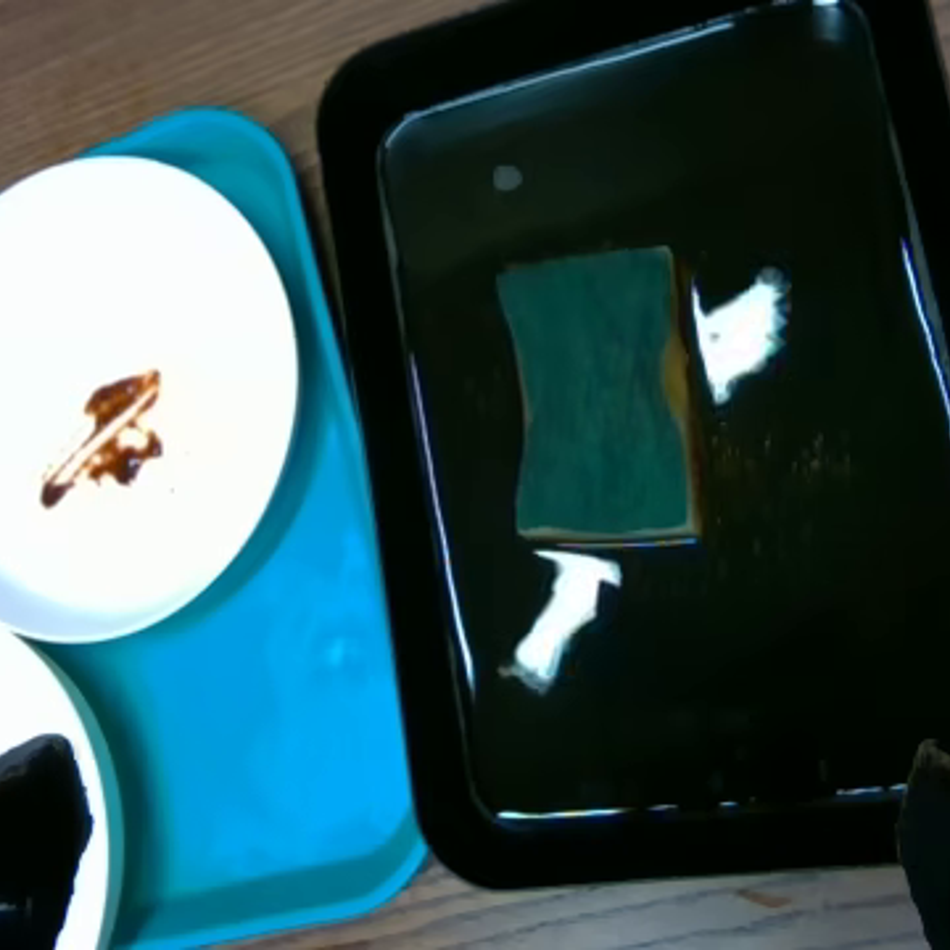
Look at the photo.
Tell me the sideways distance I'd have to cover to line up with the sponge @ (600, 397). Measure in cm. 3.4 centimeters right or so.
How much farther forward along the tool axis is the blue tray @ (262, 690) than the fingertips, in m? About 0.181 meters, forward only.
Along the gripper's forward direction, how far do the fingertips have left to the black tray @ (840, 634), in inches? Around 5.8 inches forward.
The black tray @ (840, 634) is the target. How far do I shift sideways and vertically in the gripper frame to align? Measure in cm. The gripper should go 10.7 centimeters right and 8.3 centimeters down.
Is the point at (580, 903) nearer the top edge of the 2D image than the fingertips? No.
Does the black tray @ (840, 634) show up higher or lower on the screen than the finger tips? The black tray @ (840, 634) is higher in the image.
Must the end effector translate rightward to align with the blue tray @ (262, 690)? no
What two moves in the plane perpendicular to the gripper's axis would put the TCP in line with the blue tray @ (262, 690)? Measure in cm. The in-plane displacement from the gripper axis to the blue tray @ (262, 690) amounts to 8.4 centimeters left and 13.3 centimeters down.
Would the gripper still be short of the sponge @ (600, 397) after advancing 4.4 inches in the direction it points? yes
